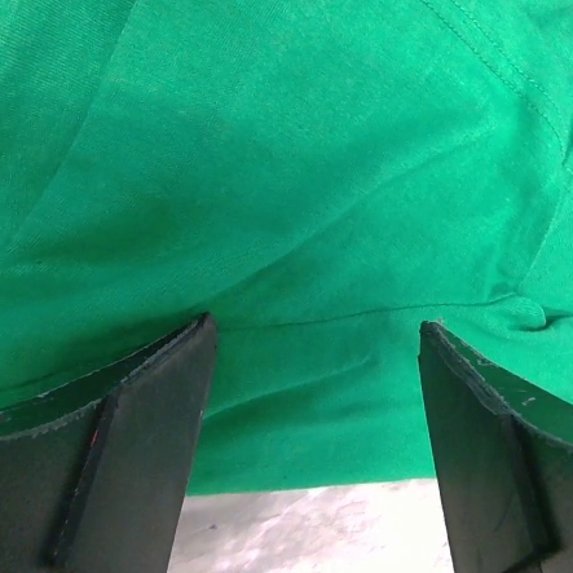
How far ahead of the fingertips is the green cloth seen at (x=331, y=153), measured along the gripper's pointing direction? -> 1.7 in.
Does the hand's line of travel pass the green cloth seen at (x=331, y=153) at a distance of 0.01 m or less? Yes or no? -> No.
